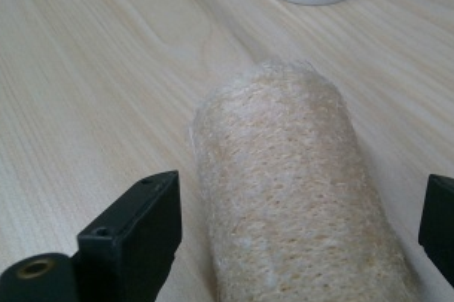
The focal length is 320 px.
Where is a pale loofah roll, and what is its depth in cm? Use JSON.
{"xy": [316, 281], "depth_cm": 6.4}
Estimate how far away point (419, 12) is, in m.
0.17
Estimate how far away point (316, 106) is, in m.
0.08
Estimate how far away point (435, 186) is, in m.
0.09
